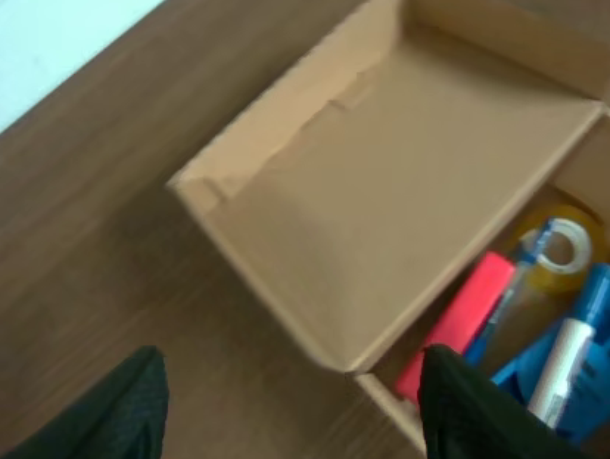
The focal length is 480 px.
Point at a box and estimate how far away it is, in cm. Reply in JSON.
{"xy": [436, 121], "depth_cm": 27.9}
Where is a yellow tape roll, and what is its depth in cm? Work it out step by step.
Location: (578, 247)
Opposite edges: (555, 205), (572, 289)
Size in pixels = sqrt((572 - 555)^2 + (289 - 205)^2) = 86 px
Physical size ≈ 5.5 cm
Depth = focal length * physical size / size in pixels = 480 * 5.5 / 86 = 30.7 cm
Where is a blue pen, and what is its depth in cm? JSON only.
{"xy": [531, 254], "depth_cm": 30.2}
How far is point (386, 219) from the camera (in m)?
0.261
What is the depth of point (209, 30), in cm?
44.3
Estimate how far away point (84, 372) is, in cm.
35.8
